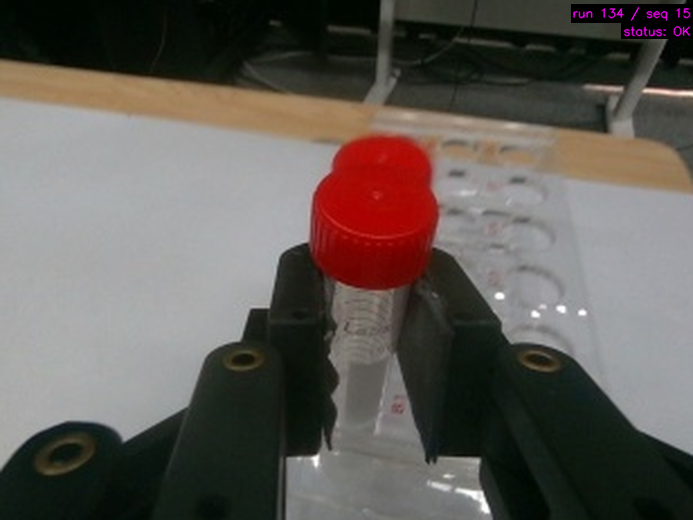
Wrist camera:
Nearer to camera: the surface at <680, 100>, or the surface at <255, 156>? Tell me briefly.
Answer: That's the surface at <255, 156>.
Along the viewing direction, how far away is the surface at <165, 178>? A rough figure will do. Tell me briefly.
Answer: 31 centimeters from the camera.
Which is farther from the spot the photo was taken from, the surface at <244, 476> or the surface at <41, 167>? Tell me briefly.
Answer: Farther: the surface at <41, 167>
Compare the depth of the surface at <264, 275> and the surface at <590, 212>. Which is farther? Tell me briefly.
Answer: I think the surface at <590, 212>.
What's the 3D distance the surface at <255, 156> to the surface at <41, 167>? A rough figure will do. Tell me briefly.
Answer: Roughly 14 centimeters in a straight line.
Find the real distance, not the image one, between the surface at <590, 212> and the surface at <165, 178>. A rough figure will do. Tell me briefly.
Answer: They're about 26 centimeters apart.
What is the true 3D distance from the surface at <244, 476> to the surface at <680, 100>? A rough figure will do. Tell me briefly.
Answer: Just about 205 centimeters.
